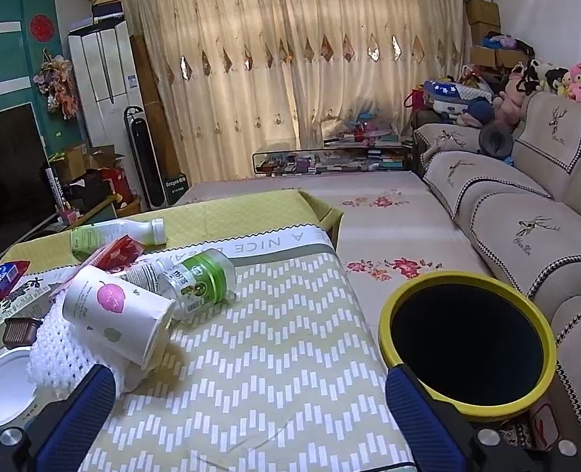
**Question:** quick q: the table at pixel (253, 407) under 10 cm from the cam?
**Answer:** Nope.

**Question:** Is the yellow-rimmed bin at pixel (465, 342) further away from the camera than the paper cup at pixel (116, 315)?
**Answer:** Yep.

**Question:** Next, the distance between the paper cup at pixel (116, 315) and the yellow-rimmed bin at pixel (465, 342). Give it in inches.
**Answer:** About 18.4 in.

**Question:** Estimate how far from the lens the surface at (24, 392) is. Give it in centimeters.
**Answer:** About 19.4 cm.

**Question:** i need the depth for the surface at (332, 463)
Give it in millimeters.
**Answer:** About 179 mm.

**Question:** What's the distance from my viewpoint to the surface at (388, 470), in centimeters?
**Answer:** About 17.0 cm.

